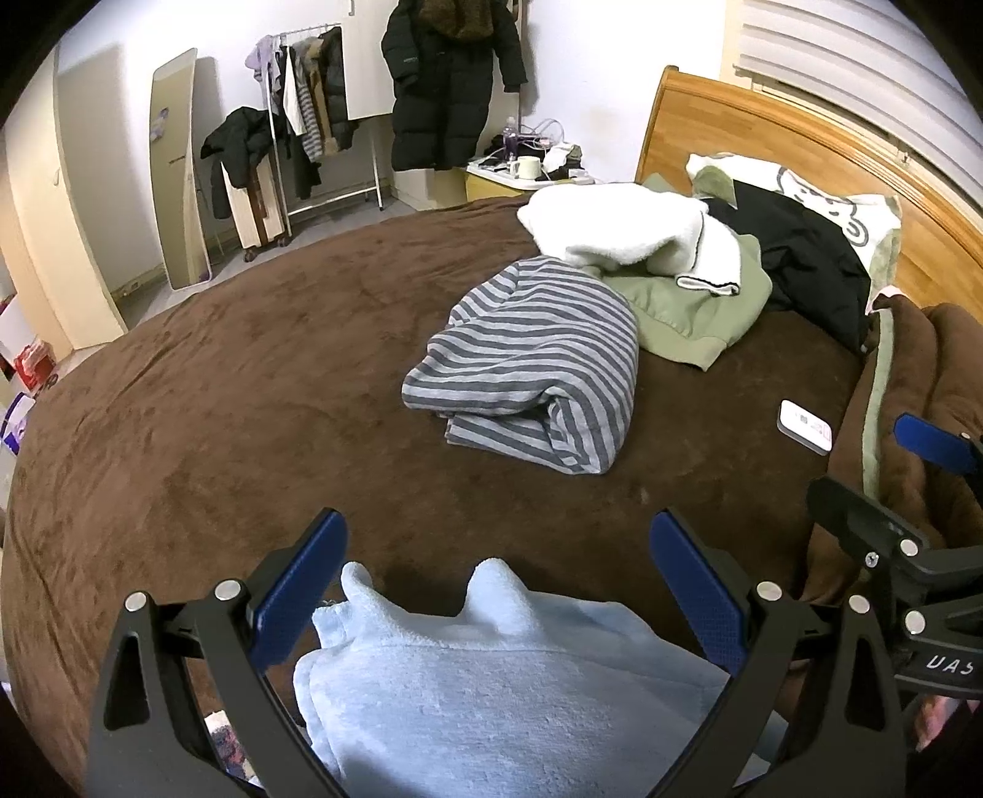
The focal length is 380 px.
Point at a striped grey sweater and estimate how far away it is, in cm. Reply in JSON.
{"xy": [530, 369], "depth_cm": 32.7}
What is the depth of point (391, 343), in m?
0.490
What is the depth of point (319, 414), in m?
0.409
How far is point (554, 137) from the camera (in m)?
1.463
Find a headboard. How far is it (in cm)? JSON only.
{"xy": [698, 115], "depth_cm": 77.8}
